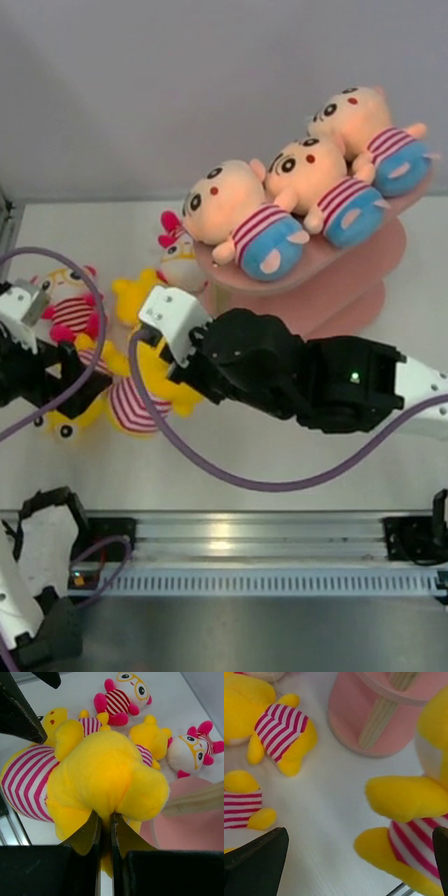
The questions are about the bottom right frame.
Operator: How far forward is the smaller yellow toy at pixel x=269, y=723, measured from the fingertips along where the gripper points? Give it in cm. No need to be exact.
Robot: Approximately 25 cm.
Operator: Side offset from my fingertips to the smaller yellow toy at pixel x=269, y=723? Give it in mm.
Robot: 135 mm to the left or so.
